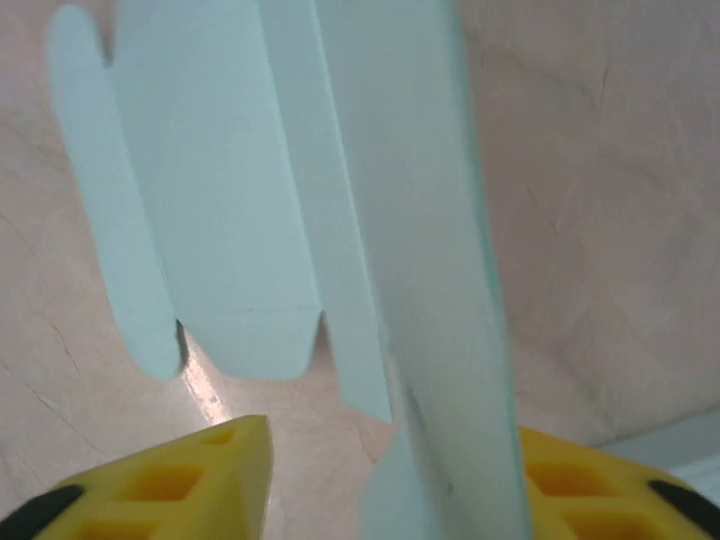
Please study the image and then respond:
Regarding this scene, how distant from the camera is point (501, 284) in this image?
251mm

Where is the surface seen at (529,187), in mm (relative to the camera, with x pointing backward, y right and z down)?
(-249, 98, -48)

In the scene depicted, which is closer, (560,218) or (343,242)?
(343,242)

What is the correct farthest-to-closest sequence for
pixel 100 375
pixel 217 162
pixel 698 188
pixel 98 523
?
pixel 100 375, pixel 698 188, pixel 217 162, pixel 98 523

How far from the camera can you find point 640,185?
0.803 feet

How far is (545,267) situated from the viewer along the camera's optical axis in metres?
0.249

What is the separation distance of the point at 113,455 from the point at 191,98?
0.214 meters

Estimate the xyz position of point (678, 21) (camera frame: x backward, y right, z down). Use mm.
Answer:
(-241, 178, -137)

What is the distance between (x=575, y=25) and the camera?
245 mm

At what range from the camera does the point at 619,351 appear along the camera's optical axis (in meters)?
0.248

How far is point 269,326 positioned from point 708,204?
0.824 feet

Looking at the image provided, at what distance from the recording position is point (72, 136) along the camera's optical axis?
0.251m

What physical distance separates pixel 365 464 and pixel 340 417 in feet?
0.101

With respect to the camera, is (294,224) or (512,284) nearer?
(294,224)

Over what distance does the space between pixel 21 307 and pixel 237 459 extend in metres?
0.267

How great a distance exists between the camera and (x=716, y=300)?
9.62 inches

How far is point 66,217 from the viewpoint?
264 millimetres
